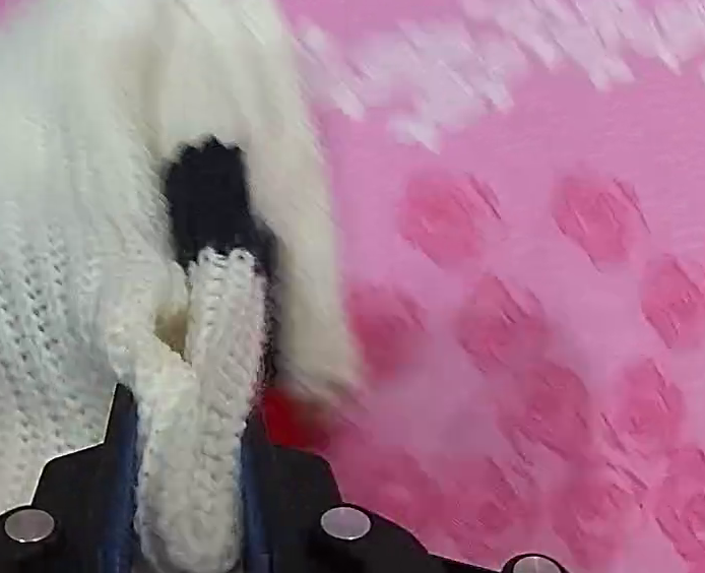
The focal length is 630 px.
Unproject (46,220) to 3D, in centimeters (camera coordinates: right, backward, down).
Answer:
(-7.9, -14.8, -1.7)

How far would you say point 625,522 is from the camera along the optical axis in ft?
0.577

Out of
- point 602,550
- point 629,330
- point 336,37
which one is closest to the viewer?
point 602,550

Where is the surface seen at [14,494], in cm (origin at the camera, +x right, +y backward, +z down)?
(-7.7, -12.8, 5.2)

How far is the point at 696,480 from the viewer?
17.6cm

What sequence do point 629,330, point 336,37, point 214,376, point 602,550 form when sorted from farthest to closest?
1. point 336,37
2. point 629,330
3. point 602,550
4. point 214,376

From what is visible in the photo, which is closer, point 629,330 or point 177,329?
point 177,329

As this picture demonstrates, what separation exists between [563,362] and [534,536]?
0.056 meters

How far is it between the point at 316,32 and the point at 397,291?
0.415 ft

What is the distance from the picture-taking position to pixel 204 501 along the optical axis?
0.336 ft

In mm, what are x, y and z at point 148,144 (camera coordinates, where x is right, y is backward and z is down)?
(-54, -158, -38)

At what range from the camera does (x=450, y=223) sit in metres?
0.221

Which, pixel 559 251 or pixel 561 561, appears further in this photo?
pixel 559 251

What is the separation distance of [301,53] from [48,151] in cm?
13.6

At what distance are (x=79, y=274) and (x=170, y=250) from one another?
0.023m

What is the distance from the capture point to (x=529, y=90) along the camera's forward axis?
0.774 ft

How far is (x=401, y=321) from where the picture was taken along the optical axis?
21.1 cm

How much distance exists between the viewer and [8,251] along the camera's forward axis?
0.479ft

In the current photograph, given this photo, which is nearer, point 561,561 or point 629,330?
point 561,561

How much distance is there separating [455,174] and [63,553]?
18.9cm

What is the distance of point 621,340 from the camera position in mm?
197

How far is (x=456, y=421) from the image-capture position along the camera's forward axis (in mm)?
196

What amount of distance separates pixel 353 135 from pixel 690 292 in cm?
14.1
